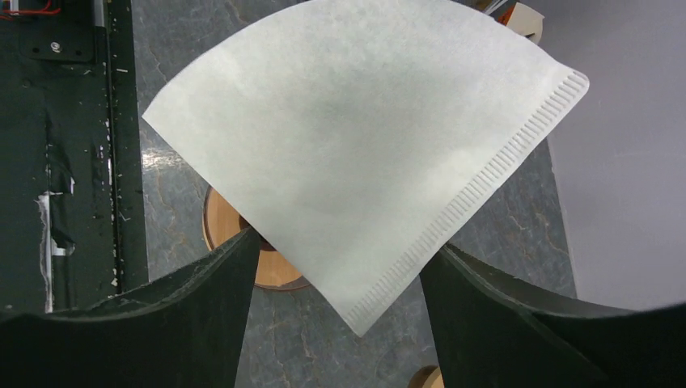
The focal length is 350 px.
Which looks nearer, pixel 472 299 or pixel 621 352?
pixel 621 352

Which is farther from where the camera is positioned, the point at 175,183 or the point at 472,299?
the point at 175,183

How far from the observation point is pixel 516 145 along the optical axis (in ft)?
0.372

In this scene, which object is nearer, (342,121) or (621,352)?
(621,352)

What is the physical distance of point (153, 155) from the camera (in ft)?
1.418

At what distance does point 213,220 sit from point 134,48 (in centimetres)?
29.1

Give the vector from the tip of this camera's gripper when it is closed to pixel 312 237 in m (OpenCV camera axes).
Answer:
(-0.009, -0.001, -0.015)

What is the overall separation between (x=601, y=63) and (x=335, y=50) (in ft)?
2.213

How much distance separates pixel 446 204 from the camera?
0.398 ft

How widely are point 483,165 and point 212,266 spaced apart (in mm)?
92

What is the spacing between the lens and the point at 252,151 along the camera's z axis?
0.428 ft

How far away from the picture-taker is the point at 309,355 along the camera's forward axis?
1.517 ft

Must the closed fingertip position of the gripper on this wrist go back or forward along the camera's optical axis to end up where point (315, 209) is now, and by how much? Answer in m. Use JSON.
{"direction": "back", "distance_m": 0.018}

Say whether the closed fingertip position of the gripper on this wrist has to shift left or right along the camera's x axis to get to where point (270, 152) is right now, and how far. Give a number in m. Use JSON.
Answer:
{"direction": "left", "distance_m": 0.024}

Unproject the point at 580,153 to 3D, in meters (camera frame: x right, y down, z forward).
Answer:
(0.436, -0.074, 0.631)

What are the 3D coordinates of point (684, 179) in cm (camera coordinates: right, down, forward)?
(49.6, -2.2, 50.1)

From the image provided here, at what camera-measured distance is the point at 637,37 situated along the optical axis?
539mm

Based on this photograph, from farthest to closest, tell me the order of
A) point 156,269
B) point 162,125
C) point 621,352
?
point 156,269
point 162,125
point 621,352

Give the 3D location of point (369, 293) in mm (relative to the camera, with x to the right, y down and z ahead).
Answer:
(10, 37, 131)

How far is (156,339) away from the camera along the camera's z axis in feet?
0.216

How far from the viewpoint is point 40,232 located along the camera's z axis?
37.7 centimetres

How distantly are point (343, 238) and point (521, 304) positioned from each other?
71 millimetres

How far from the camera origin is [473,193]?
119mm

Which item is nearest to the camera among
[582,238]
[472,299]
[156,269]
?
[472,299]

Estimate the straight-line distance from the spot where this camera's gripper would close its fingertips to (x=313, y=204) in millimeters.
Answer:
25

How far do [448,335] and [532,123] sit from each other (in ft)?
0.235

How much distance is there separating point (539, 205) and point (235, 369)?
26.46 inches
